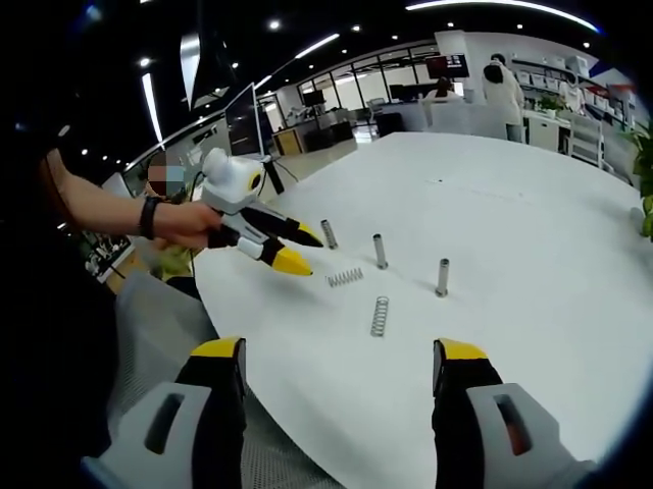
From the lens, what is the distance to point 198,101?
12.344ft

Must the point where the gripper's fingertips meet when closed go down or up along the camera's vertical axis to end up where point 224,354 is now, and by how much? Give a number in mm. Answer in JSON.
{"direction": "up", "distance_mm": 19}

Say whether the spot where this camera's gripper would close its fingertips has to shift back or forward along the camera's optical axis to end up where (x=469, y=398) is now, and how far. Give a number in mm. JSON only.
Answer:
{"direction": "back", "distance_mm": 80}

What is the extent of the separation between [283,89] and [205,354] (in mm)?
6982

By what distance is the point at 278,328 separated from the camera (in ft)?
0.943

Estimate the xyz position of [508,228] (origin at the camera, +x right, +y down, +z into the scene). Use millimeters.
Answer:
(311, -37, 299)

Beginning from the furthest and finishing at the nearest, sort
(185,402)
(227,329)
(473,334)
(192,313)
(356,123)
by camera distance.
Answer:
(356,123)
(192,313)
(227,329)
(473,334)
(185,402)

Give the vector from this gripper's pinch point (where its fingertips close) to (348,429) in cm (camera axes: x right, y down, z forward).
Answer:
(0.8, 12.0, 3.5)

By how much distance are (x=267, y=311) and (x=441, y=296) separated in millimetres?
255

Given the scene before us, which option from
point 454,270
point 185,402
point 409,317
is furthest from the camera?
point 454,270

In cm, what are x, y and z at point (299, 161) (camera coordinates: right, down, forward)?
(-78.9, -188.5, 434.1)

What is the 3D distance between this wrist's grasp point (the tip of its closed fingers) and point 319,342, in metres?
0.143

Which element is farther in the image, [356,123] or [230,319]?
[356,123]

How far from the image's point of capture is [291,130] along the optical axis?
4672 millimetres

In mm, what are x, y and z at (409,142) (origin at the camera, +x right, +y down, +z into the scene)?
(332, -484, 854)

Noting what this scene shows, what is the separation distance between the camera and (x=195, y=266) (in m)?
0.512

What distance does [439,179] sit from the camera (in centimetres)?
50.1

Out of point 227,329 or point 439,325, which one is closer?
point 439,325

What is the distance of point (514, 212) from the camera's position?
32.3cm

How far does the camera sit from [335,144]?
15.754ft

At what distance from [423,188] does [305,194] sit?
0.353 meters

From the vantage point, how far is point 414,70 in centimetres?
413.0

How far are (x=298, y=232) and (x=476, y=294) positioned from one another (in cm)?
26.7

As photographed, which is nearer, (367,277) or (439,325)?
(439,325)

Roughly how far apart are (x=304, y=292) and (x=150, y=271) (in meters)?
1.273

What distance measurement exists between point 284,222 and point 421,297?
8.66 inches

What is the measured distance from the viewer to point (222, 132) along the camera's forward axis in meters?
4.753
